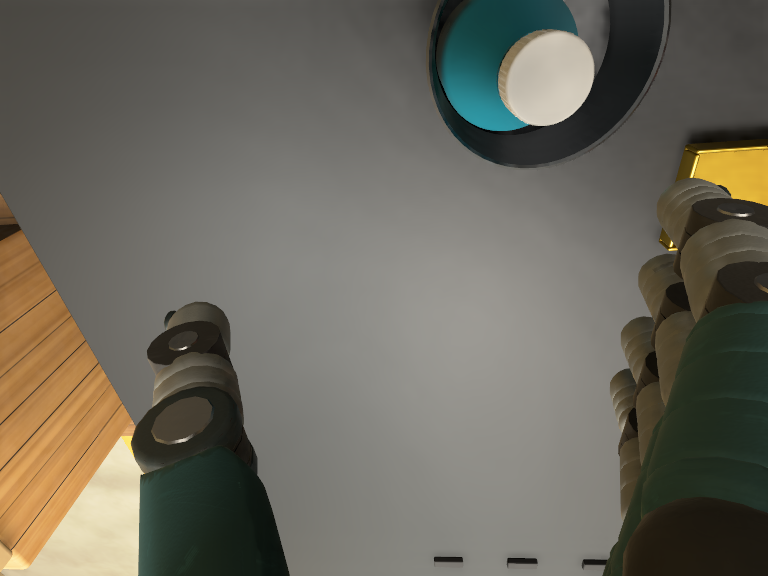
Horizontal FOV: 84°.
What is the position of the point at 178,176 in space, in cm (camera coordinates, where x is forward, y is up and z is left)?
(32.4, 8.4, 15.5)

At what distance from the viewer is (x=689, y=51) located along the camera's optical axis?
0.860 ft

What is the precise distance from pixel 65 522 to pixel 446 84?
319.8 centimetres

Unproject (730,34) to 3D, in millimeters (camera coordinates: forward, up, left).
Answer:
(256, 152, -207)

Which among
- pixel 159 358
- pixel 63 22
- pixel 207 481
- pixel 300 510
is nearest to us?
pixel 207 481

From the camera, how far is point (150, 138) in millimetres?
310

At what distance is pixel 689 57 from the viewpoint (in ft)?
0.865

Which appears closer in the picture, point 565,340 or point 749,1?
point 749,1

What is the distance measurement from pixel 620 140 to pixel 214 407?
0.306m

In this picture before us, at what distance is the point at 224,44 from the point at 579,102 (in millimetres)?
231

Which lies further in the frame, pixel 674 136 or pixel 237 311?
pixel 237 311

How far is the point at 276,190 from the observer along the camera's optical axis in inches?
12.81

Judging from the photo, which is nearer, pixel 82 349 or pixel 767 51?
pixel 767 51

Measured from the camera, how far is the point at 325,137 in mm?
302

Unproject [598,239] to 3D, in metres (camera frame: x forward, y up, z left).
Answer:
(0.331, 0.038, -0.166)

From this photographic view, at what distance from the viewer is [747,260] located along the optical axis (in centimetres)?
7.6

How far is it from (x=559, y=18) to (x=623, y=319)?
10.69 inches

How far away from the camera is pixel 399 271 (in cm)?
35.7

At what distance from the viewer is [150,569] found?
0.237 feet

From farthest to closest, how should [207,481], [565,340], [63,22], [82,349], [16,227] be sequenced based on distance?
1. [82,349]
2. [16,227]
3. [565,340]
4. [63,22]
5. [207,481]

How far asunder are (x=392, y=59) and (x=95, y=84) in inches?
8.01

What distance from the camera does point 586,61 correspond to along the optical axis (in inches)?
5.64

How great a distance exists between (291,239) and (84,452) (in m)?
1.509
